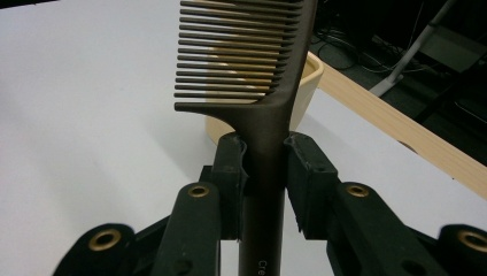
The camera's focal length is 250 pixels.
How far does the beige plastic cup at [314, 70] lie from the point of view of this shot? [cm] about 22.2 centimetres
